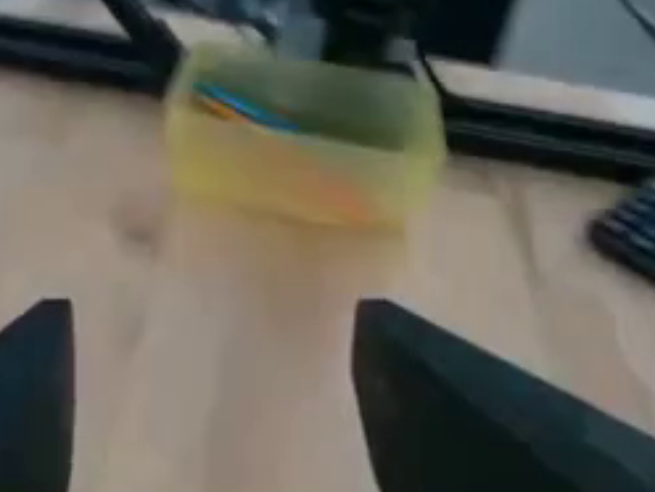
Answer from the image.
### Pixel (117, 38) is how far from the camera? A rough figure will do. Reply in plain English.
Along the camera's viewing axis, pixel (117, 38) is 72cm out.

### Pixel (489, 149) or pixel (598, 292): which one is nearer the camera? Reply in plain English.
The nearer to the camera, of pixel (489, 149) and pixel (598, 292), is pixel (598, 292).

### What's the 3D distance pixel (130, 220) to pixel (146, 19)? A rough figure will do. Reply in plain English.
Between pixel (130, 220) and pixel (146, 19), the distance is 20cm.

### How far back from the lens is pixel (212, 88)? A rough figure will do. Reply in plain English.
Pixel (212, 88) lies at roughly 63cm from the camera.

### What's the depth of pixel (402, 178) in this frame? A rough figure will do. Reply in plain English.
Along the camera's viewing axis, pixel (402, 178) is 58cm out.

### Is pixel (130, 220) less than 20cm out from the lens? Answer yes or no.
no

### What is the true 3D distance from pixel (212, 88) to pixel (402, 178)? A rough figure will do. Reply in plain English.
Taking depth into account, pixel (212, 88) and pixel (402, 178) are 16cm apart.

